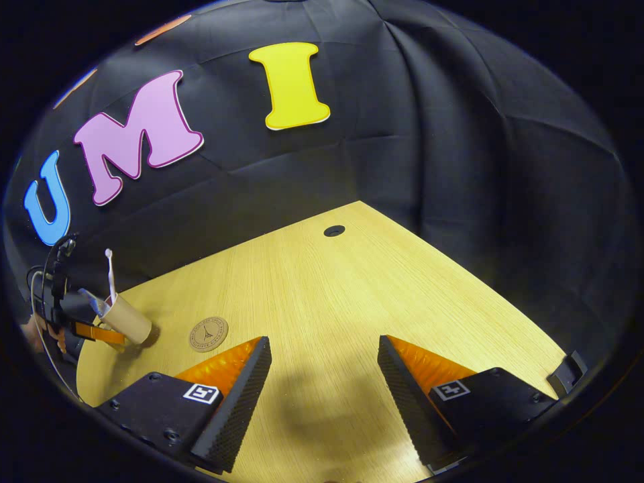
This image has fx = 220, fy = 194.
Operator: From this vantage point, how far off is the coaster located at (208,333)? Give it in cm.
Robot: 29.4 cm
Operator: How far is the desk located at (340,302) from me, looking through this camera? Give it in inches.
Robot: 12.0 in
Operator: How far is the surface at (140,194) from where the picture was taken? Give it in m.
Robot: 0.387 m
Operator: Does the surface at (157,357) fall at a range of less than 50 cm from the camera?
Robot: yes
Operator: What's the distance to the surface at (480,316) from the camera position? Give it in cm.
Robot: 20.3 cm
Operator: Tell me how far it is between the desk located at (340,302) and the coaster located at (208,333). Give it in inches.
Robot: 9.0 in
